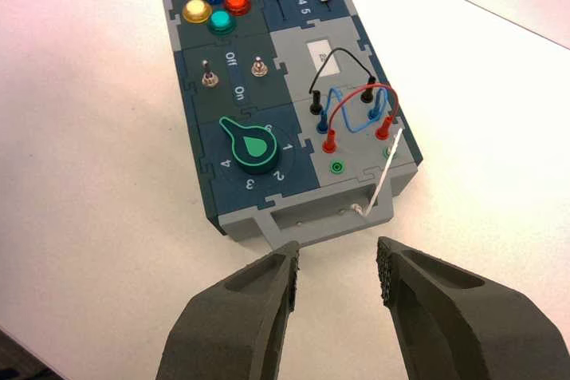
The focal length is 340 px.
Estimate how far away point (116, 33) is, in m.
0.488
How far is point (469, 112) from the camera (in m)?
0.461
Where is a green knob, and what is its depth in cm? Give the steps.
Location: (254, 140)
Edges: (232, 149), (271, 133)
Apparent span = √((271 − 232)² + (149 − 133)²) = 42 px
Physical span ≈ 3.9 cm
Distance from the camera = focal length × physical span / apparent span = 340 × 3.9 / 42 = 31.6 cm
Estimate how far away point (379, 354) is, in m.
0.355
